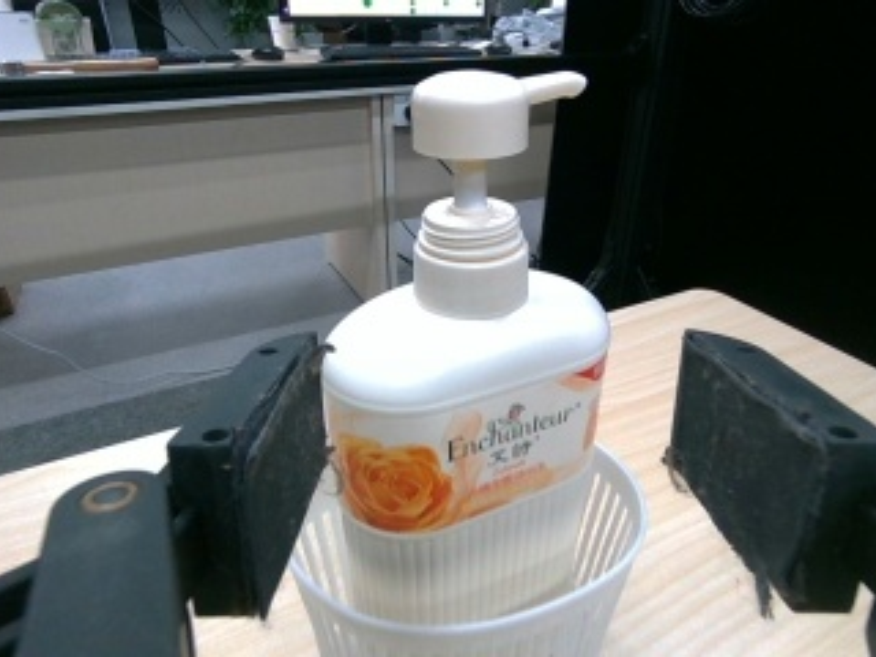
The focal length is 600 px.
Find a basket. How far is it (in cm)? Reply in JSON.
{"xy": [562, 625], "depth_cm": 20.3}
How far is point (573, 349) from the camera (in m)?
0.184
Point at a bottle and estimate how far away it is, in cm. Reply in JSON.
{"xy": [464, 368], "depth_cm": 16.9}
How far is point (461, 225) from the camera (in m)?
0.164
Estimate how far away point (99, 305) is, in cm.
198.1
